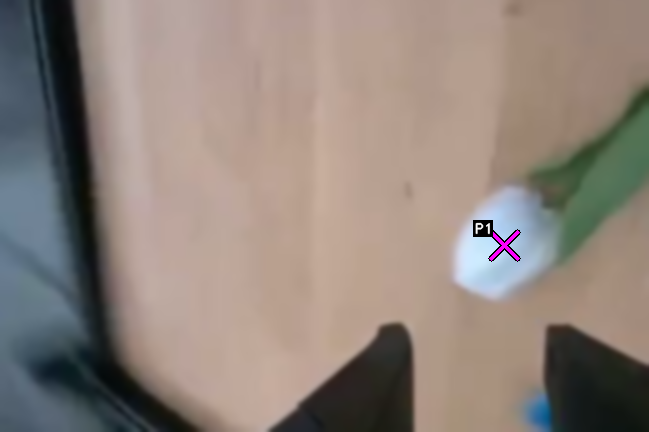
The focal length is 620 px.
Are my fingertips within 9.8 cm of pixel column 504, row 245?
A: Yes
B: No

B

